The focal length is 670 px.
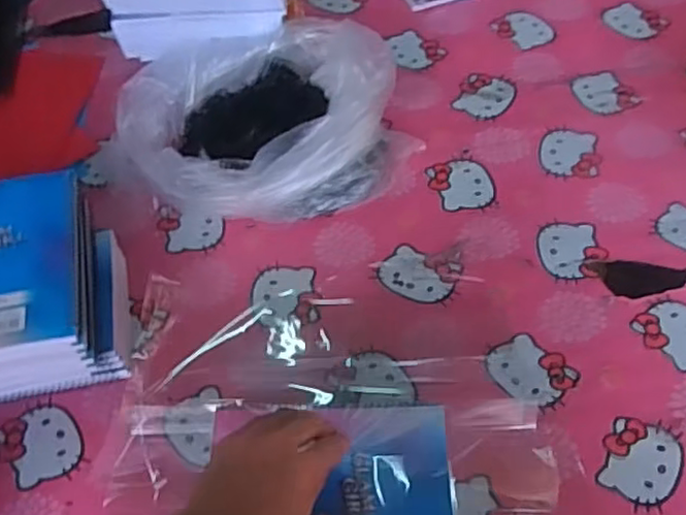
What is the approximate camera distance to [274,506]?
404 mm

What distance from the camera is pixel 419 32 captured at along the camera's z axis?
3.309ft

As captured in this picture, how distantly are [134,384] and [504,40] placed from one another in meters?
0.705

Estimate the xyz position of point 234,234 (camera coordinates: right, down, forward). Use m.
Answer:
(-0.124, -0.021, 0.779)

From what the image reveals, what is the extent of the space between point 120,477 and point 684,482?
0.514 meters

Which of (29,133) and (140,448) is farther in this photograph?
(29,133)

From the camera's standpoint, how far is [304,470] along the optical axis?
42.2cm

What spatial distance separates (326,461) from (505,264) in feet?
1.246

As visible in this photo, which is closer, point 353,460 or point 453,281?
point 353,460

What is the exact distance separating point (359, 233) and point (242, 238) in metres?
0.133

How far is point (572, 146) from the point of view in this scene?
86.0cm

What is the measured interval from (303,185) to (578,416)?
37.5 cm

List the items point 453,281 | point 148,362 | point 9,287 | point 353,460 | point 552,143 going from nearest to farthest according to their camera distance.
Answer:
point 353,460 → point 9,287 → point 148,362 → point 453,281 → point 552,143

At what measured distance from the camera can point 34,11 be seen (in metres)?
1.051

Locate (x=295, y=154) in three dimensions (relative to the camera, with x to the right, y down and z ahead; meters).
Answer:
(-0.050, -0.103, 0.733)

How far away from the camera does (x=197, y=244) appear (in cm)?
77.1

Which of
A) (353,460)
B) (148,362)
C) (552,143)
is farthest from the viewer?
(552,143)

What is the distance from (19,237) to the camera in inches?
24.62

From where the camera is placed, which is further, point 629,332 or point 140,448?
point 629,332

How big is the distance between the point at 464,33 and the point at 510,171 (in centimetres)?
27.9

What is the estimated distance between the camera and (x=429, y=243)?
0.763m

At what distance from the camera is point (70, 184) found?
668mm

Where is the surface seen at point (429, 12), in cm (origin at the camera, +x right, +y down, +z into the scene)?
(12.4, -34.0, 103.3)
